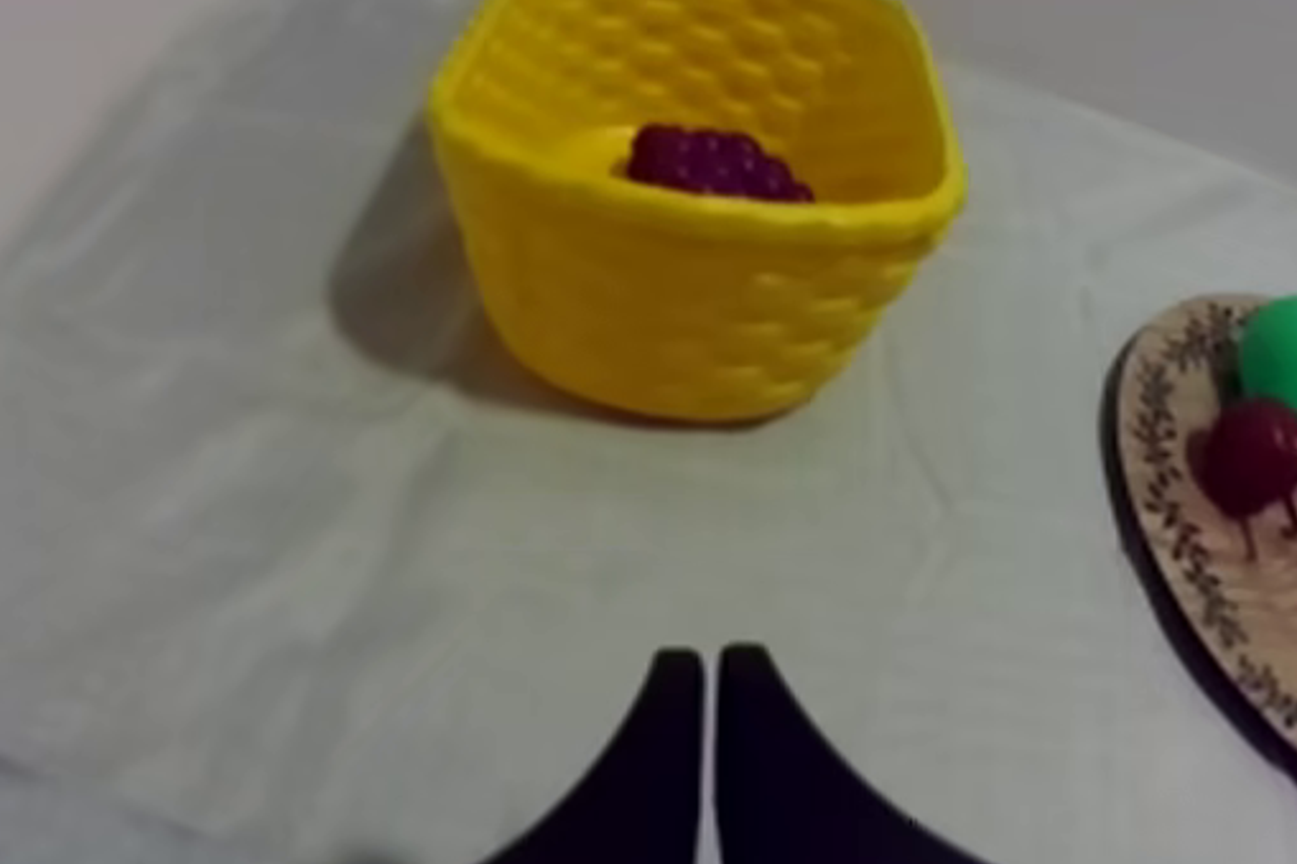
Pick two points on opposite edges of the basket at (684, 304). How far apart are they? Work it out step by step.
Real size: about 17.4 cm
Edge pixels: (449, 189), (961, 189)
Apparent size = 961 - 449 = 512 px
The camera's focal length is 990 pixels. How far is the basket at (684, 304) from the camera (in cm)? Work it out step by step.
Depth = focal length * real size / apparent size = 990 * 17.4 / 512 = 33.6 cm
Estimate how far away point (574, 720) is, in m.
0.295
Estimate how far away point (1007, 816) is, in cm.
28.5
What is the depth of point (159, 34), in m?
0.500
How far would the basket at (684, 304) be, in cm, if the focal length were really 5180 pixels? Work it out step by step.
Depth = focal length * real size / apparent size = 5180 * 17.4 / 512 = 176.0 cm
